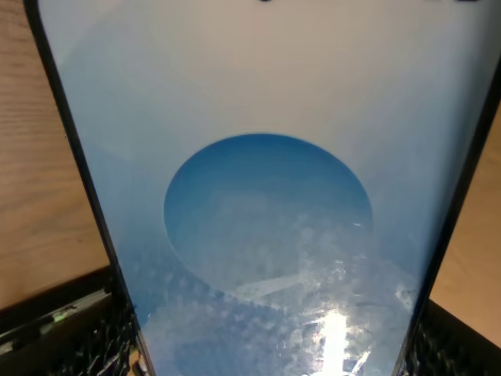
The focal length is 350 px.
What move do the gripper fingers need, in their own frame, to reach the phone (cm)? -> 0.2 cm to the right, 5.6 cm up, 0.9 cm back
